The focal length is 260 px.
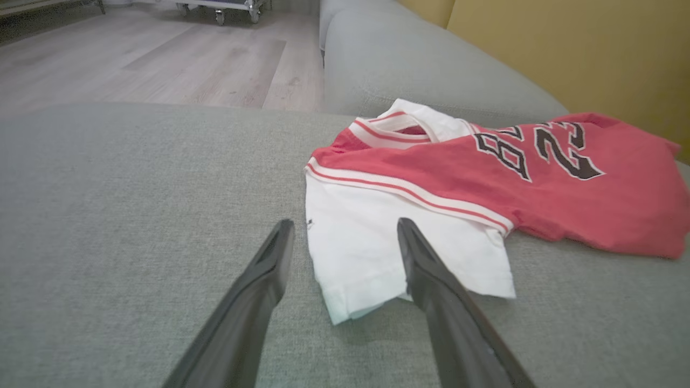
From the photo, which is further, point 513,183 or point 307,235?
point 513,183

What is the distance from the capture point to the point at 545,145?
0.256 metres

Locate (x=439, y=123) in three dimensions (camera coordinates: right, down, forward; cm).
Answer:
(9.1, -8.0, 25.4)

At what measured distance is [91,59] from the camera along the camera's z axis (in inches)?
49.03

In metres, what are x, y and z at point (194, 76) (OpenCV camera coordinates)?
(-0.728, -0.630, 1.247)

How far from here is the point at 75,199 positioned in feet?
0.565

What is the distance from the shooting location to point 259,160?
0.225 m

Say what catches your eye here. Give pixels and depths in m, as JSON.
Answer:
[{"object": "white sleeve", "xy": [356, 253], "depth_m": 0.156}]

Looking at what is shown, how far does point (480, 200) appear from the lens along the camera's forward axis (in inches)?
7.72

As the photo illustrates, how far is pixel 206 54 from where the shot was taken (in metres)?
1.485

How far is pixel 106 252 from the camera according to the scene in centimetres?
14.5

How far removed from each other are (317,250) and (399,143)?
0.444 ft

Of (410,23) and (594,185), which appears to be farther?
(410,23)

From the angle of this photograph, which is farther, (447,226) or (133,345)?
(447,226)

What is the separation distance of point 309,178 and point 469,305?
0.162m

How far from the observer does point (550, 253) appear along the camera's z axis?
18.6cm

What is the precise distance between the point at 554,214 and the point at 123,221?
303mm

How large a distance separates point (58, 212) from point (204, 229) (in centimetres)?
10.0
